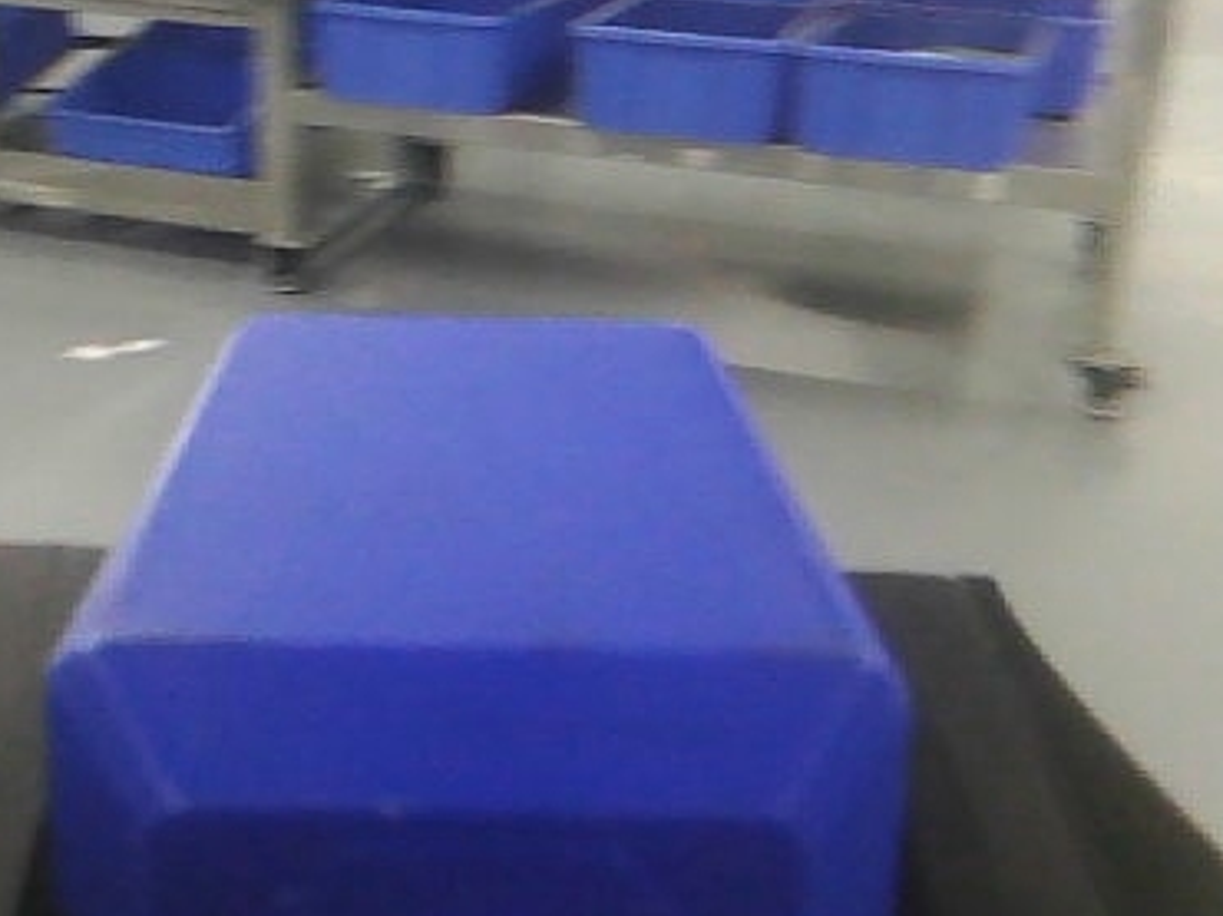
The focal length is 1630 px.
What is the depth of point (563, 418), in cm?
11.1
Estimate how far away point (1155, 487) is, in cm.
226.4
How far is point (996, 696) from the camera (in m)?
0.097
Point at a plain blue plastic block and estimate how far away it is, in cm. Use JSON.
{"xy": [477, 706], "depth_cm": 8.0}
